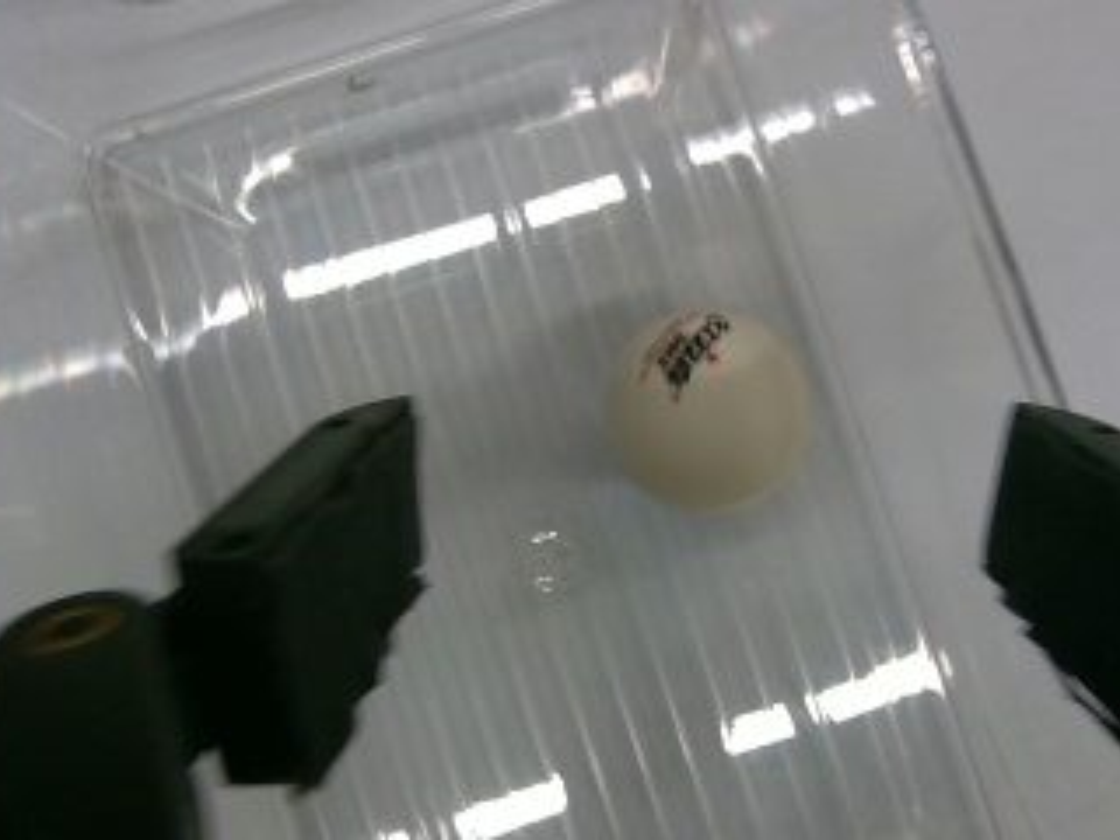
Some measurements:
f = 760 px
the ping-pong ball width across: 4 centimetres
